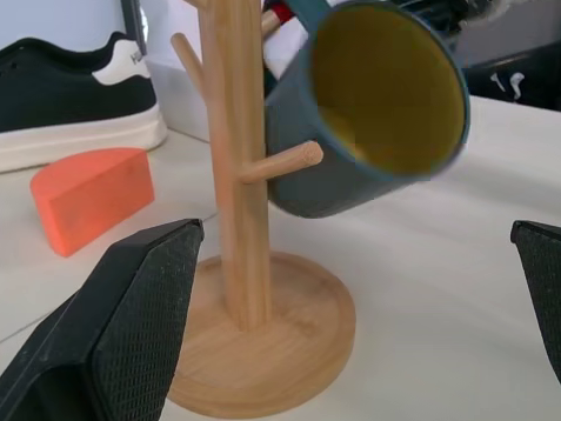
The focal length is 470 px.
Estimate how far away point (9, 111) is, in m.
0.425
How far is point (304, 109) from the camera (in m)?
0.186
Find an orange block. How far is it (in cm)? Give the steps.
Location: (86, 193)
Edge pixels: (40, 216), (150, 178)
Size in pixels = √((150 − 40)² + (216 − 178)²) = 116 px
Physical size ≈ 9.2 cm
Depth = focal length × physical size / size in pixels = 470 × 9.2 / 116 = 37.3 cm
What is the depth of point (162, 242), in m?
0.082
